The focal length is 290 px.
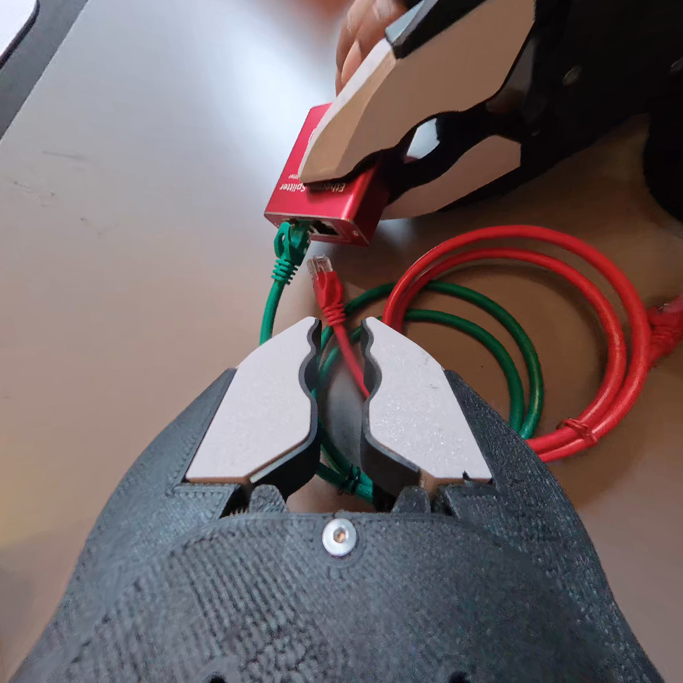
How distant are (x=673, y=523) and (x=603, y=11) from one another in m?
0.21

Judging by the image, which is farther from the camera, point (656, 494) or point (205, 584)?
point (656, 494)

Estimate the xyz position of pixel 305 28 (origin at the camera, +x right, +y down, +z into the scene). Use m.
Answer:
(-0.026, -0.228, 0.209)

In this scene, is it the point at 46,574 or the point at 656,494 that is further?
the point at 46,574

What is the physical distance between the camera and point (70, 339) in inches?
7.72

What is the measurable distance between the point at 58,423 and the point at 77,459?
2.8 centimetres

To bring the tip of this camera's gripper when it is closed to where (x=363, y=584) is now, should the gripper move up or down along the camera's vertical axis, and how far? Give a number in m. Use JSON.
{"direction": "down", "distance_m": 0.047}

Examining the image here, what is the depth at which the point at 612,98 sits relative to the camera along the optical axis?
111 millimetres

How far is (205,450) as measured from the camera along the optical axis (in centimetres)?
6.8

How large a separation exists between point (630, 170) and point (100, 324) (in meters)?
0.34

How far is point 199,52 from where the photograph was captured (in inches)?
8.58

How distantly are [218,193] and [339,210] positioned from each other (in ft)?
0.40

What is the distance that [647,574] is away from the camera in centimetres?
13.7

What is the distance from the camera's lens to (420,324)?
0.552ft

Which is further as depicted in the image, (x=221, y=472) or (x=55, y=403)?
(x=55, y=403)

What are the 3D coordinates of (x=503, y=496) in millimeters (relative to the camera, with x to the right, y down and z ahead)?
(34, 33, 60)

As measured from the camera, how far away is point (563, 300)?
0.16 meters

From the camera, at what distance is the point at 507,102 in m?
0.12

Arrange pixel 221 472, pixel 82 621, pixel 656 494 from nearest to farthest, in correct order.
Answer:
pixel 82 621
pixel 221 472
pixel 656 494

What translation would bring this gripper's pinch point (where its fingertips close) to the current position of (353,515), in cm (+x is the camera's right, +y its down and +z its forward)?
(0.2, 4.1, -9.2)

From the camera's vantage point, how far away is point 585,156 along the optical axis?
0.17 metres

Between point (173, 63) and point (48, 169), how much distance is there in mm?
126

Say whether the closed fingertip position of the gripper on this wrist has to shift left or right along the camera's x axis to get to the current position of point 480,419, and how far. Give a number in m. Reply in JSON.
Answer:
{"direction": "right", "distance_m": 0.038}

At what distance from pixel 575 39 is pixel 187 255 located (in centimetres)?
21.0

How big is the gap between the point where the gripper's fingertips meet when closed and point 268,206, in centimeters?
7.0

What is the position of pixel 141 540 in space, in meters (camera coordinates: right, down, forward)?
(-0.037, 0.036, 0.053)

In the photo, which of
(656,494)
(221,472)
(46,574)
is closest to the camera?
(221,472)
